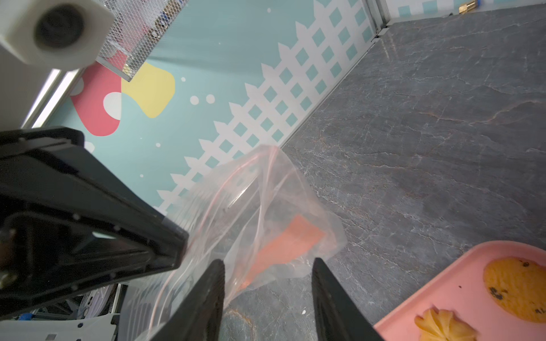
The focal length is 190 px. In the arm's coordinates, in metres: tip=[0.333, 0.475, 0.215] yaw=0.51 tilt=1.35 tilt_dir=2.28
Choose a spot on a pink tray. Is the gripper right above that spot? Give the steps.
Pink tray: pixel (469, 274)
Spot straight below the gripper: (390, 330)
Gap right in the picture ≈ 0.085 m
Gap up in the picture ≈ 0.033 m
Picture right, in the arm's axes = (cos(yaw), sin(yaw)) = (cos(0.51), sin(0.51)) = (0.873, 0.488)
Picture up, in the arm's axes = (-sin(yaw), cos(yaw)) = (-0.488, 0.873)
Move = gap right · picture right + gap up · picture up = 0.085 · (0.873, 0.488) + 0.033 · (-0.488, 0.873) = (0.058, 0.070) m
Target = tip + move = (0.333, 0.475) + (0.058, 0.070) = (0.391, 0.545) m
Length of the move = √(0.058² + 0.070²) = 0.091 m
Lined up (within 0.02 m)? 0.091 ≥ 0.02, so no
